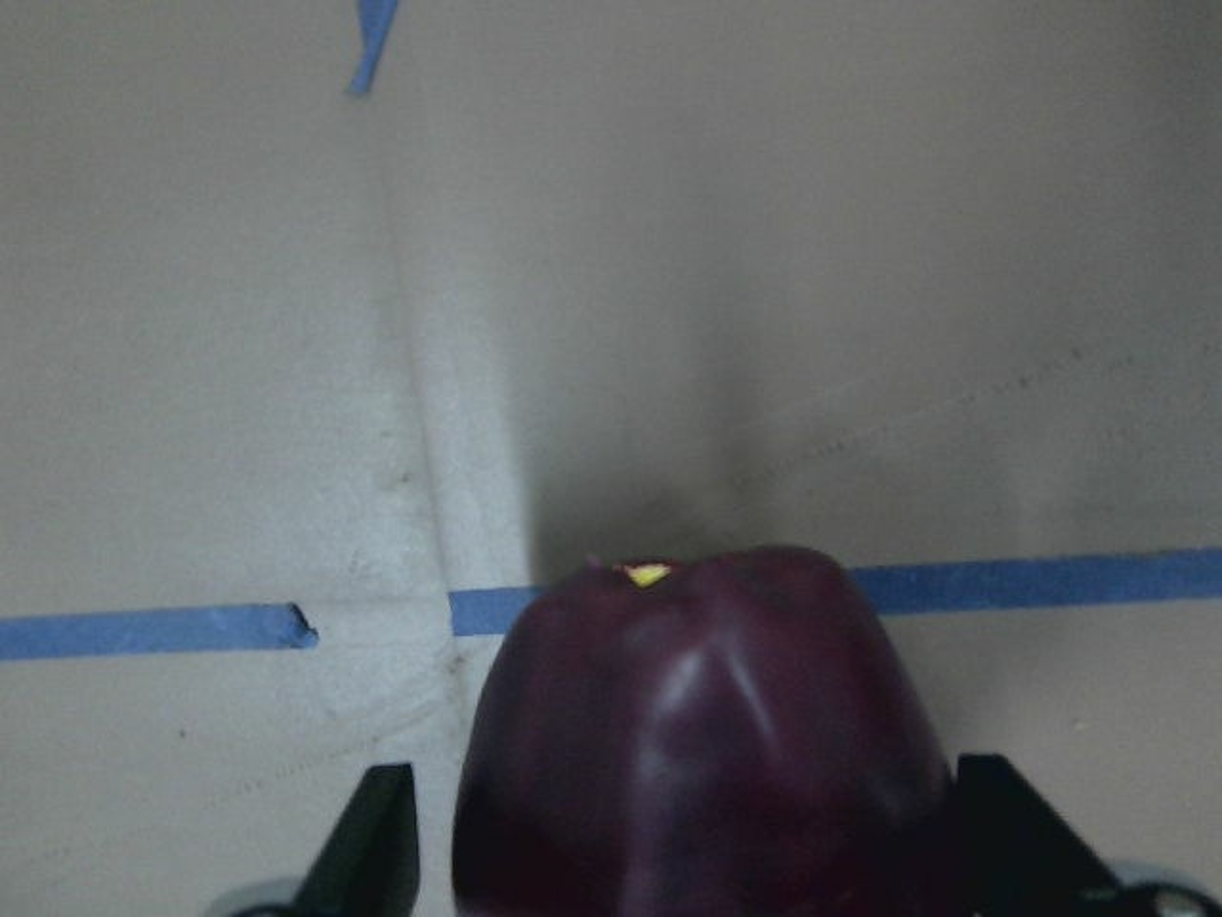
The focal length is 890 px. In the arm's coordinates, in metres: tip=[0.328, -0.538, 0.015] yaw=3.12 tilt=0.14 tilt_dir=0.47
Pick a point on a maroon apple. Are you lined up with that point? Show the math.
Maroon apple: pixel (701, 736)
Going straight down, the gripper lands at: (680, 778)
Error right in the image ≈ 0.005 m
Error up in the image ≈ 0.022 m
Image right, in the arm's axes = (cos(yaw), sin(yaw)) = (cos(3.12), sin(3.12)) = (-1.000, 0.022)
Image up, in the arm's axes = (-sin(yaw), cos(yaw)) = (-0.022, -1.000)
Move = error right · image right + error up · image up = 0.005 · (-1.000, 0.022) + 0.022 · (-0.022, -1.000) = (-0.005, -0.022) m
Target = tip + move = (0.328, -0.538) + (-0.005, -0.022) = (0.323, -0.560) m
Length of the move = √((-0.005)² + (-0.022)²) = 0.023 m
Lined up (within 0.02 m)? 0.023 ≥ 0.02, so no
